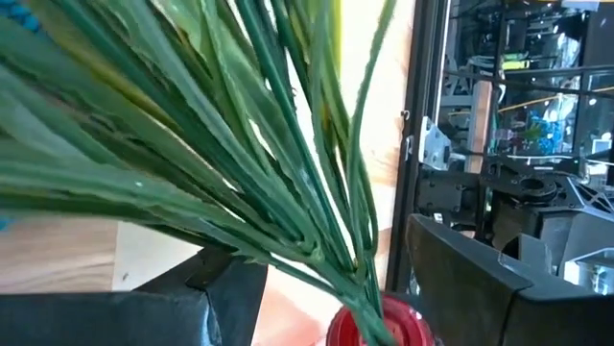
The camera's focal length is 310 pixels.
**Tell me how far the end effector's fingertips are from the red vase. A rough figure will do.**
Around 7 centimetres.

